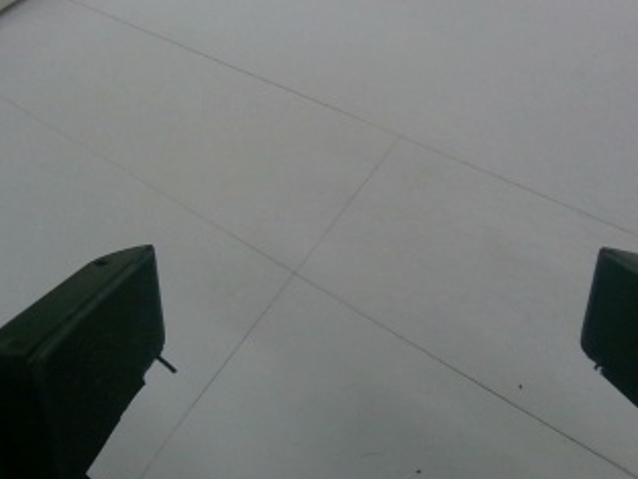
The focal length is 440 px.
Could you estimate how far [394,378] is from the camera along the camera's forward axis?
172mm

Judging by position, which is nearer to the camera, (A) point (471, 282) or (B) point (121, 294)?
(B) point (121, 294)

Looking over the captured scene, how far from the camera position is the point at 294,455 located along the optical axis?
163 mm

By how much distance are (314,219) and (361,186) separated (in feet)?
0.095

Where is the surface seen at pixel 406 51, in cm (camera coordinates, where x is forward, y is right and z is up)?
(26.3, 5.3, 11.2)

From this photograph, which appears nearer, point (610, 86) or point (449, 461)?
point (449, 461)

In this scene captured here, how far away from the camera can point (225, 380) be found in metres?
0.181

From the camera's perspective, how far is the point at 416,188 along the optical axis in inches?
8.44

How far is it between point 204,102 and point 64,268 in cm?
11.9

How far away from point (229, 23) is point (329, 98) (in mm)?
104

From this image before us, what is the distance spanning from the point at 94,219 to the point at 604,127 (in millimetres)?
263

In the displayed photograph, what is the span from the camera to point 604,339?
3.50 inches

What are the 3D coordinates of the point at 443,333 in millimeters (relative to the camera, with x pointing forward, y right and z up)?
(178, 50, -38)

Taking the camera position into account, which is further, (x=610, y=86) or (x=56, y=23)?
(x=56, y=23)

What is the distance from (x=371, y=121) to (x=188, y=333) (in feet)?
0.467

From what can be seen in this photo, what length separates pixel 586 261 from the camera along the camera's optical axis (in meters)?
0.185

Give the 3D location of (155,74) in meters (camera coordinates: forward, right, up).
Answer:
(0.281, -0.102, 0.104)

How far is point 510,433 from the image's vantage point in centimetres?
15.7

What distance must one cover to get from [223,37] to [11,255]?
0.180 metres

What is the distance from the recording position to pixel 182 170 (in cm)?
23.8

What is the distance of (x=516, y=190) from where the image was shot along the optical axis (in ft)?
0.677

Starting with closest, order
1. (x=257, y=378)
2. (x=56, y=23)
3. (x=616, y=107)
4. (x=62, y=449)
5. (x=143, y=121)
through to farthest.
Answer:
(x=62, y=449) < (x=257, y=378) < (x=616, y=107) < (x=143, y=121) < (x=56, y=23)

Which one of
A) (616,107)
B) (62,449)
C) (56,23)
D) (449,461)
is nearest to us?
(62,449)
